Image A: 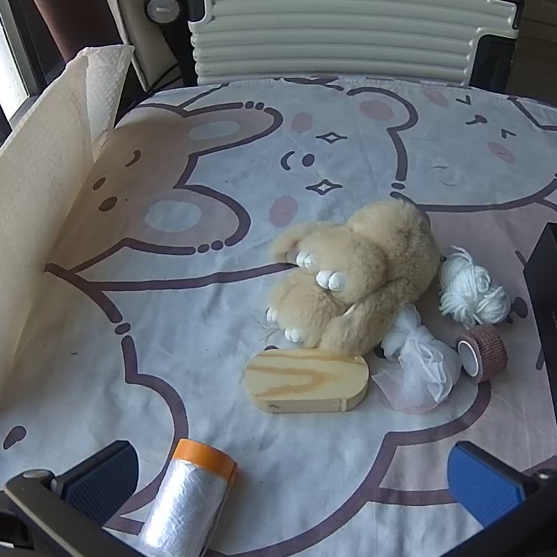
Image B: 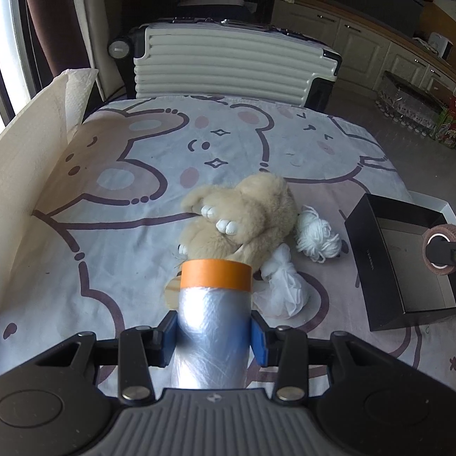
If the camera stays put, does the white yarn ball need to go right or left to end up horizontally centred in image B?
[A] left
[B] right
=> [A] left
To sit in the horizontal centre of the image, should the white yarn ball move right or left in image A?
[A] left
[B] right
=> [A] left
